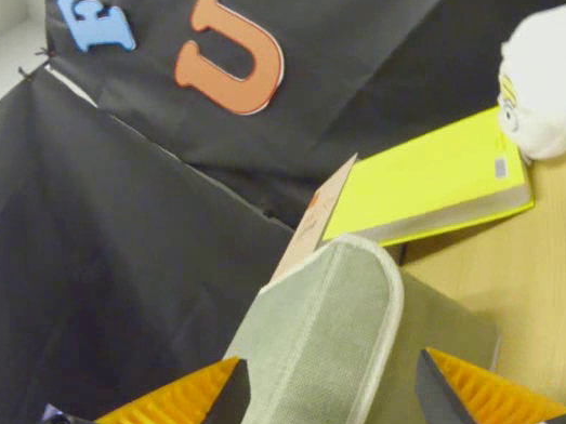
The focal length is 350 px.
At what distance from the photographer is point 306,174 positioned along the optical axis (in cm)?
85.9

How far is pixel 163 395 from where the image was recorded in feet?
0.354

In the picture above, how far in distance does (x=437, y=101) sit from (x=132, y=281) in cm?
94.2

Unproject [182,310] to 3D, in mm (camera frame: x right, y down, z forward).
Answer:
(-301, 327, 952)

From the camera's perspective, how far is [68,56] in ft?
2.988

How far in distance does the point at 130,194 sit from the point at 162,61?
17.80 inches

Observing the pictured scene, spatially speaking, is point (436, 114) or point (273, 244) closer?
point (436, 114)

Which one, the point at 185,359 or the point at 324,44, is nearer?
the point at 324,44

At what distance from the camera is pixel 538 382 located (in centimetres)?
17.0

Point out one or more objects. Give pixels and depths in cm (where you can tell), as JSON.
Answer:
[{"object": "pale green fabric storage box", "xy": [451, 322]}, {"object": "yellow book", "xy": [430, 182]}, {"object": "black cloth wall", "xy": [83, 268], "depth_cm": 91.1}]

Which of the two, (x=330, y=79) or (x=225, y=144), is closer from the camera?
(x=330, y=79)

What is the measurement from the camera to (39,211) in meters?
0.903

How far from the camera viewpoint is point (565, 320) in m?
0.184

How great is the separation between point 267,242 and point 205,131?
0.411 m

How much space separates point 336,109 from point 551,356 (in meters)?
0.642

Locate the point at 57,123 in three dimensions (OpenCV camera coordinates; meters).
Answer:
(-0.779, -0.334, 0.963)

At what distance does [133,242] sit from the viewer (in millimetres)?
962

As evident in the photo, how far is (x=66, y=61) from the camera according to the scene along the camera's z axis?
927 mm
